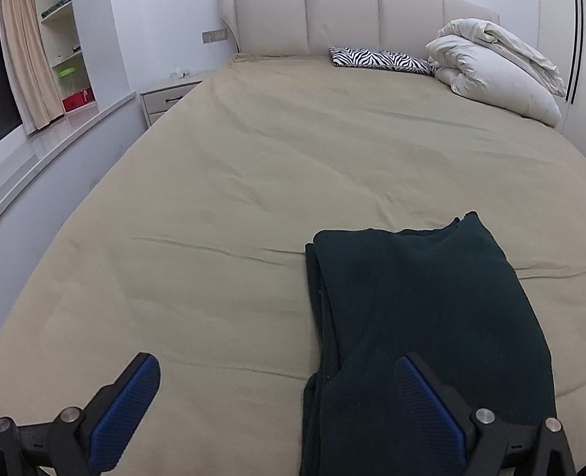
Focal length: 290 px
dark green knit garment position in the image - 424,334
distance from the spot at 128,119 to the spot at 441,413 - 215.5 cm
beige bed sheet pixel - 228,208
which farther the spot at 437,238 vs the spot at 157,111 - the spot at 157,111
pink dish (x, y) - no pink dish visible
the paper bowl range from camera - not visible
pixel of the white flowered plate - not in view
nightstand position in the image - 167,96
